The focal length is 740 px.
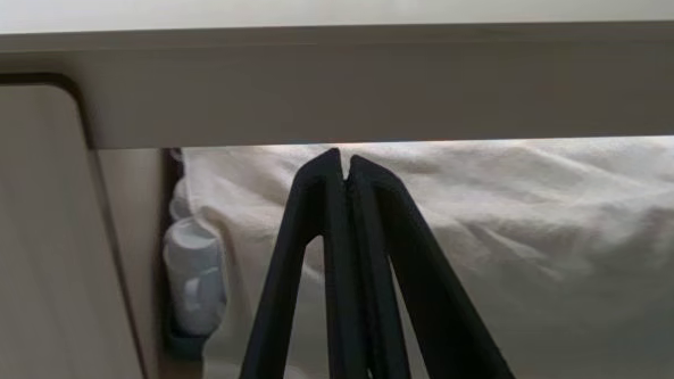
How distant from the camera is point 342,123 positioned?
554 mm

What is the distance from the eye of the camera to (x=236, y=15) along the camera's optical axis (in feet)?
1.664

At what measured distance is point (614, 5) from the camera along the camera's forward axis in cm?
53.6

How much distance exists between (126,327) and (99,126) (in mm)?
224

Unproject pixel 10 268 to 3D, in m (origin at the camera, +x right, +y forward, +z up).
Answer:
(-0.281, 0.616, -0.067)

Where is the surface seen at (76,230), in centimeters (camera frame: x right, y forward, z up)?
(-21.4, 59.4, -3.4)

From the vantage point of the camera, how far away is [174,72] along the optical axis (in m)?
0.513

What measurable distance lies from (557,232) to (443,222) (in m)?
0.126

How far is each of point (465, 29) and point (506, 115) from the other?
0.083m

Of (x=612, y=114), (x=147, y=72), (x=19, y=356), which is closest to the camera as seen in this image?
(x=147, y=72)

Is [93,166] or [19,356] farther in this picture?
[19,356]

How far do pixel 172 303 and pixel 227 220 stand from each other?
124 mm

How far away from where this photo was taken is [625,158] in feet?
2.884

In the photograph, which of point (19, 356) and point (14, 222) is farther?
point (19, 356)

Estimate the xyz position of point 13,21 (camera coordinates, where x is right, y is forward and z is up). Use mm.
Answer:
(-221, 493, 115)

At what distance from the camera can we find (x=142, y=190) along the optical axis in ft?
2.434

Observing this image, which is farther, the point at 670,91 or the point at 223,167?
the point at 223,167

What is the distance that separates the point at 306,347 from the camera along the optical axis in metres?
0.815

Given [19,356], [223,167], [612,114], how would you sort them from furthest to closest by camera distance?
[223,167], [19,356], [612,114]

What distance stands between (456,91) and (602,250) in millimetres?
380

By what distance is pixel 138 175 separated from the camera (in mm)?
715

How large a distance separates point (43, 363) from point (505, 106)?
19.52 inches

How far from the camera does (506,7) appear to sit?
1.734ft
